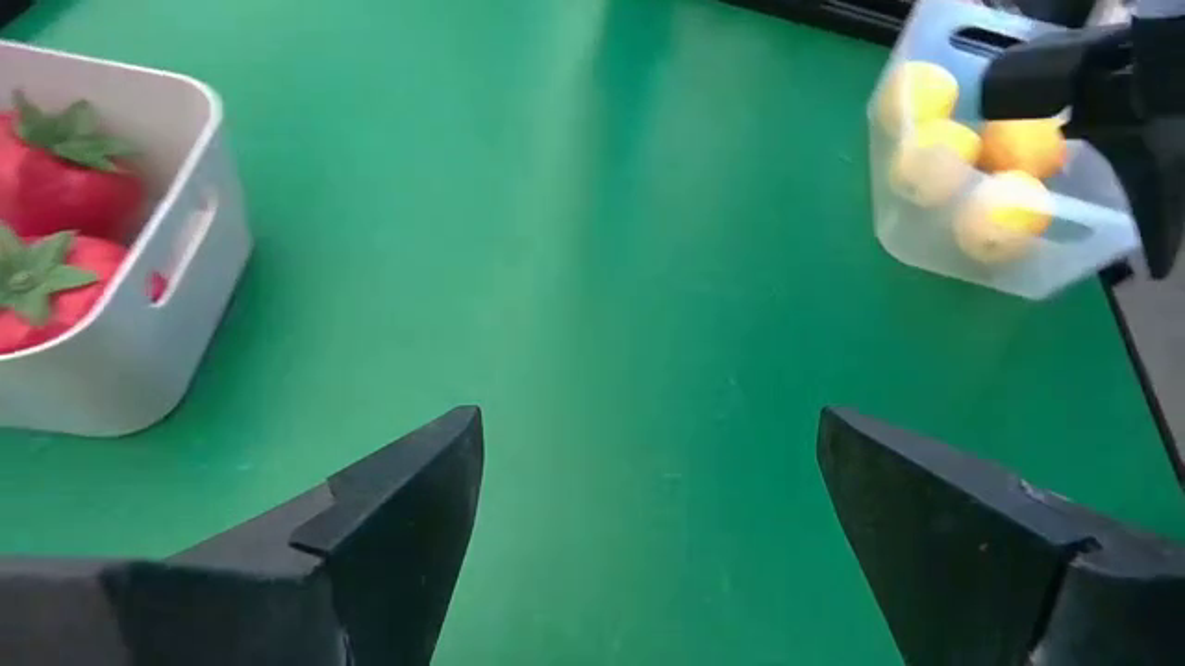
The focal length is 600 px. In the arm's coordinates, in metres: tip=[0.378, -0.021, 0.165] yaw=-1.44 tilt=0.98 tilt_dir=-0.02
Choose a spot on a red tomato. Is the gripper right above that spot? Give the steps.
Red tomato: at (97, 256)
Going straight down, the gripper lands at: (539, 617)
Error right in the image ≈ -0.181 m
Error up in the image ≈ 0.106 m
Image right, in the arm's axes = (cos(yaw), sin(yaw)) = (cos(-1.44), sin(-1.44)) = (0.130, -0.991)
Image up, in the arm's axes = (-sin(yaw), cos(yaw)) = (0.991, 0.130)
Move = error right × image right + error up × image up = -0.181 × (0.130, -0.991) + 0.106 × (0.991, 0.130) = (0.082, 0.193) m
New position = tip + move = (0.378, -0.021) + (0.082, 0.193) = (0.460, 0.172) m
Distance to move = √(0.082² + 0.193²) = 0.210 m
Lined up (within 0.02 m)? 0.210 ≥ 0.02, so no
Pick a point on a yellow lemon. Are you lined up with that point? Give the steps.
Yellow lemon: at (1006, 213)
Going straight down, the gripper lands at: (539, 617)
Error right in the image ≈ 0.243 m
Error up in the image ≈ 0.203 m
Image right, in the arm's axes = (cos(yaw), sin(yaw)) = (cos(-1.44), sin(-1.44)) = (0.130, -0.991)
Image up, in the arm's axes = (-sin(yaw), cos(yaw)) = (0.991, 0.130)
Move = error right × image right + error up × image up = 0.243 × (0.130, -0.991) + 0.203 × (0.991, 0.130) = (0.233, -0.214) m
New position = tip + move = (0.378, -0.021) + (0.233, -0.214) = (0.611, -0.235) m
Distance to move = √(0.233² + (-0.214)²) = 0.316 m
Lined up (within 0.02 m)? 0.316 ≥ 0.02, so no
